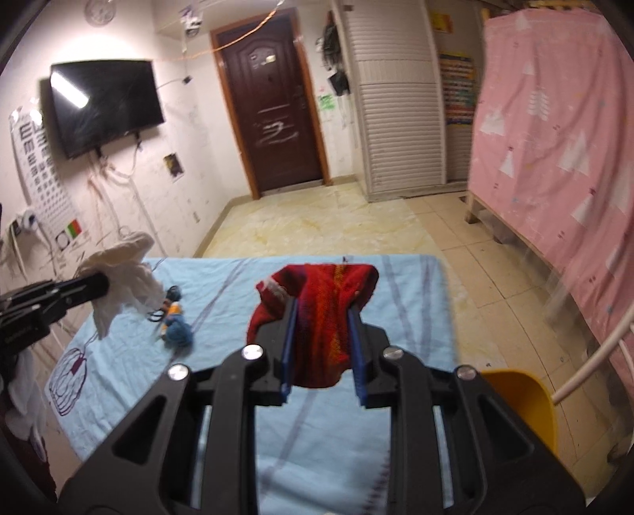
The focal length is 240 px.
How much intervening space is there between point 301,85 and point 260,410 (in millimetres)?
2666

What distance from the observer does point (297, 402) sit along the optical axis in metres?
0.175

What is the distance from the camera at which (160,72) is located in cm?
123.8

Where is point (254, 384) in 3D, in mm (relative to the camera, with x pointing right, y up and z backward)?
(-22, -44, -69)

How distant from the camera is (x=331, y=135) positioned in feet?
7.657

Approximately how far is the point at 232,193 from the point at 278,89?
4.210ft

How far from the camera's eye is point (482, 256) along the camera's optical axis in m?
1.297

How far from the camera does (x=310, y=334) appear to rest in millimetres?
104

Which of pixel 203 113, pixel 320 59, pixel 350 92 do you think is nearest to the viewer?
pixel 350 92

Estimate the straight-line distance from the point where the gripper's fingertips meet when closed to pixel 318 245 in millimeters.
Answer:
1600

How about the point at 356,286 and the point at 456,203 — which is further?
the point at 456,203

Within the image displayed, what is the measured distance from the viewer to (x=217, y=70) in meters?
1.814

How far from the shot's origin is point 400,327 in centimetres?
21.7

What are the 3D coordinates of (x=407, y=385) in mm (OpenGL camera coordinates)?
(26, -41, -62)

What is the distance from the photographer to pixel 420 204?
1957 mm

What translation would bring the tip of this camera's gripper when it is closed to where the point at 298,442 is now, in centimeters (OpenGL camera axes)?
(-1.9, -11.2, -1.5)

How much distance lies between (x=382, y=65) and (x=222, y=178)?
2.013m

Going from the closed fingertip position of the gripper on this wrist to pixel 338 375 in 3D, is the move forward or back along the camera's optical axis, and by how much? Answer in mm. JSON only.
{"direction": "back", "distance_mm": 28}

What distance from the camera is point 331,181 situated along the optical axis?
2607 millimetres

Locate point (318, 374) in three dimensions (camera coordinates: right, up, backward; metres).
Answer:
(-0.001, -0.056, -0.100)

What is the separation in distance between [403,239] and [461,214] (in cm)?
61.7

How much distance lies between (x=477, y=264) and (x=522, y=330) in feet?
1.719

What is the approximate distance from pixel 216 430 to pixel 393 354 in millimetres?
62

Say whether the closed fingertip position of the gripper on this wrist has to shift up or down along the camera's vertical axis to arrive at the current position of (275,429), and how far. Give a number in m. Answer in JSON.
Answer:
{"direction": "down", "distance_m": 0.108}

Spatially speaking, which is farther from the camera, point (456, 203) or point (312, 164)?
point (312, 164)

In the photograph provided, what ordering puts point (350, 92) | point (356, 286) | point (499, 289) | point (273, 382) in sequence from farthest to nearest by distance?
point (350, 92) > point (499, 289) > point (356, 286) > point (273, 382)

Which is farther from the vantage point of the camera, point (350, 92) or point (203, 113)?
point (203, 113)
